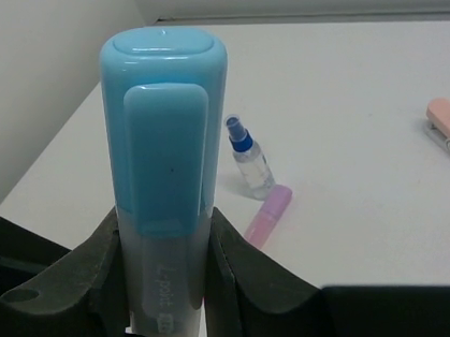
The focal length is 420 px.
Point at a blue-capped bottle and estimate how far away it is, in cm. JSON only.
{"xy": [162, 73], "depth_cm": 7.7}
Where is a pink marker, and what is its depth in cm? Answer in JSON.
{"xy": [270, 213], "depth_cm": 48.7}
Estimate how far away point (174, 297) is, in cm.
12.4
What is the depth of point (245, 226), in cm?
49.6
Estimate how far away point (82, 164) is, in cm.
70.6
